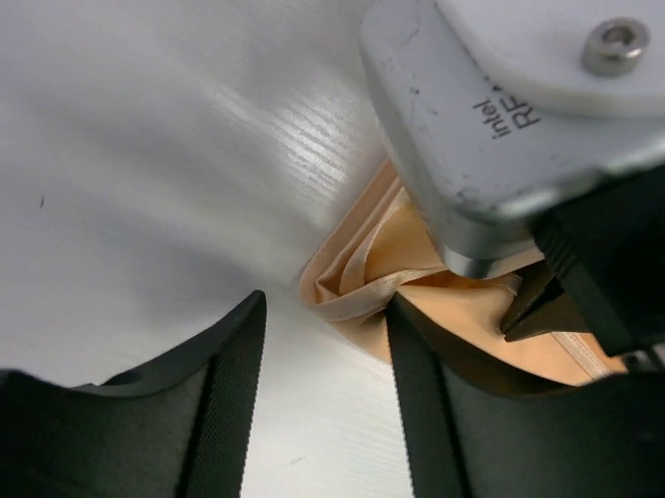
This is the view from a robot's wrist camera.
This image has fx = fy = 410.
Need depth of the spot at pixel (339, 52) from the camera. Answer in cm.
12.8 centimeters.
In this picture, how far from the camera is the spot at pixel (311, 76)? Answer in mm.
128 millimeters.
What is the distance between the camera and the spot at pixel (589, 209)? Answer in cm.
4.3 centimeters.
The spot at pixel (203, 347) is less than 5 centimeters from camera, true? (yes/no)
No.
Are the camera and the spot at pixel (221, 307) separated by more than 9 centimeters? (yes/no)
Yes.
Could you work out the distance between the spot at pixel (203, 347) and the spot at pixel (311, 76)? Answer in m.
0.088 meters.
